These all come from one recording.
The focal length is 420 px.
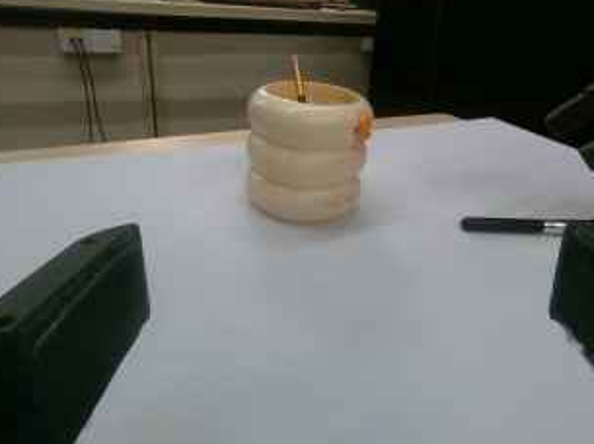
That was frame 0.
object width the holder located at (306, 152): 9.6 cm
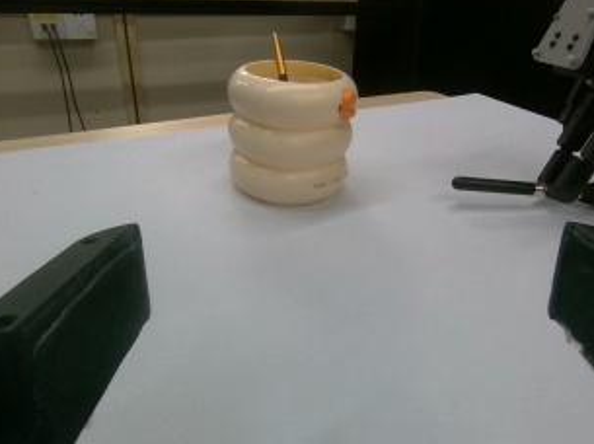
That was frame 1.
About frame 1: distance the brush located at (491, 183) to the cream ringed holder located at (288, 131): 18.2 cm
